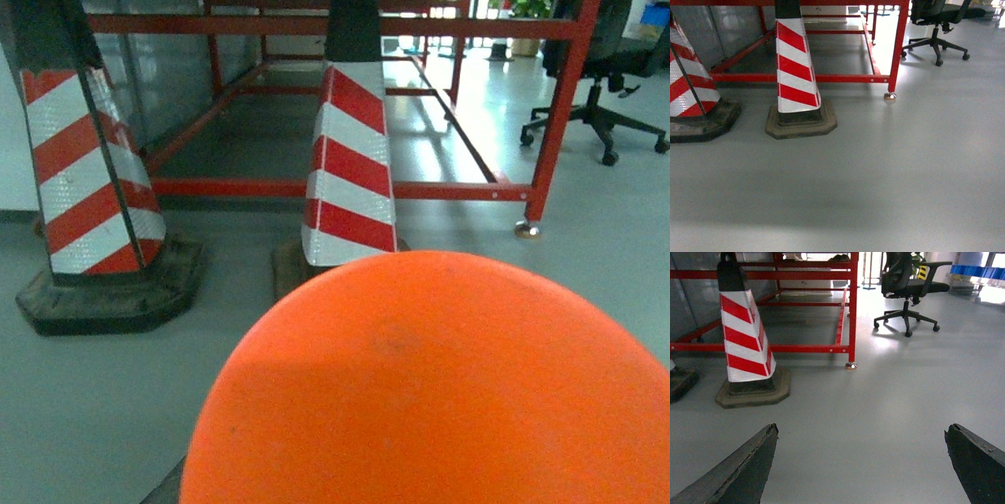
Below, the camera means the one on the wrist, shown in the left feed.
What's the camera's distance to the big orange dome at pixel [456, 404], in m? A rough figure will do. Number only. 0.07
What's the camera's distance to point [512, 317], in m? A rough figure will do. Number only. 0.08
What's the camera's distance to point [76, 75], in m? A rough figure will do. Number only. 0.86
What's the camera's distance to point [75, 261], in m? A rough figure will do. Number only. 1.00
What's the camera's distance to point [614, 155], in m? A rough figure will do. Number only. 1.91
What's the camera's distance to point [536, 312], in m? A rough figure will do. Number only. 0.08
